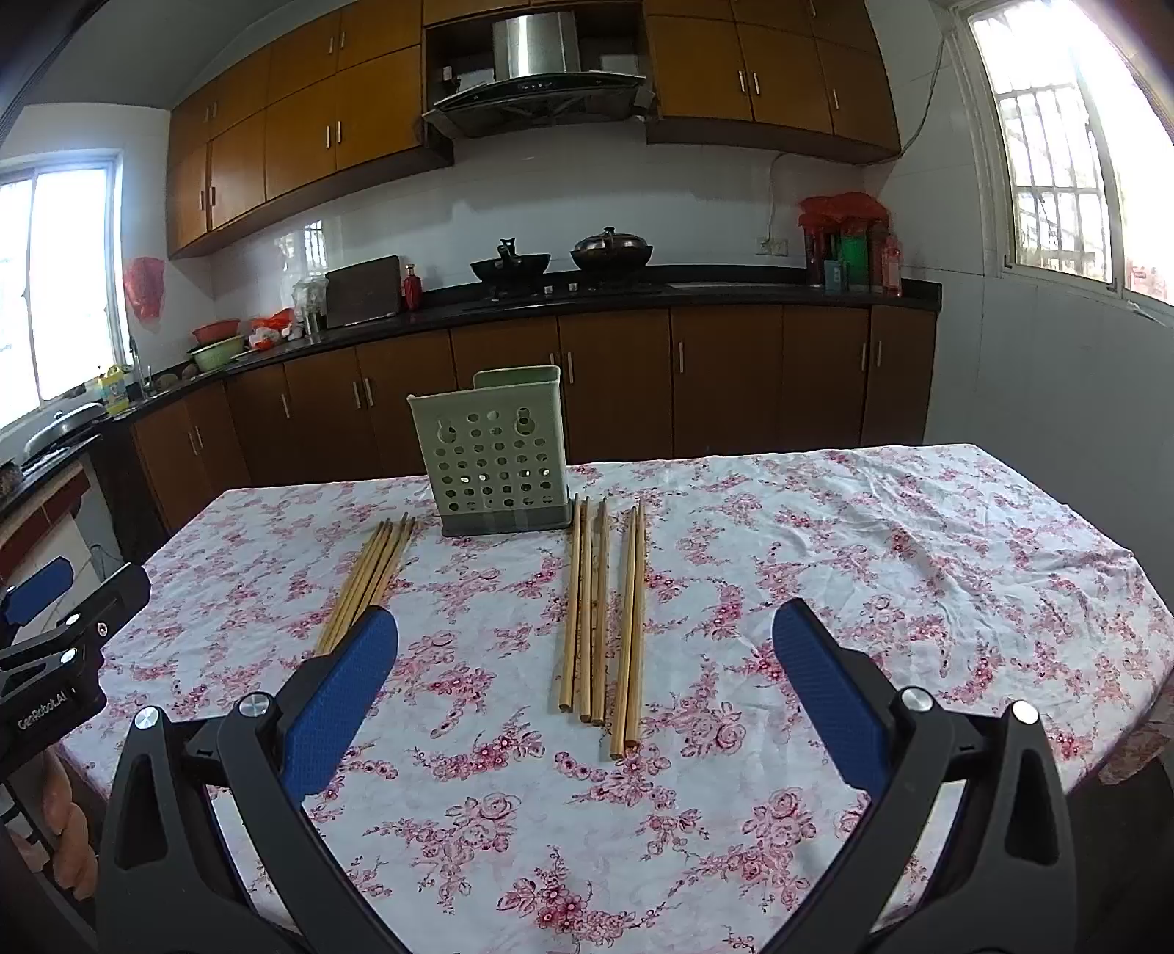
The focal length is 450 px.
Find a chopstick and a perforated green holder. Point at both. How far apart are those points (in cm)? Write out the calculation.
Chopstick: pixel (572, 588), depth ~ 33.9 cm
Perforated green holder: pixel (491, 442), depth ~ 38.7 cm
Difference across the image ~ 13.6 cm
Depth difference = 38.7 - 33.9 = 4.8 cm
Straight-line distance = sqrt(difference across the image**2 + depth difference**2) = sqrt(13.6**2 + 4.8**2) = 14.4 cm
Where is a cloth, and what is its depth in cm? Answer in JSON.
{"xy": [483, 816], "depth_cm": 17.7}
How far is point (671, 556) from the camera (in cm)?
37.6
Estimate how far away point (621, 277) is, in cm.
162.7
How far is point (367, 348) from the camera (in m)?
1.48
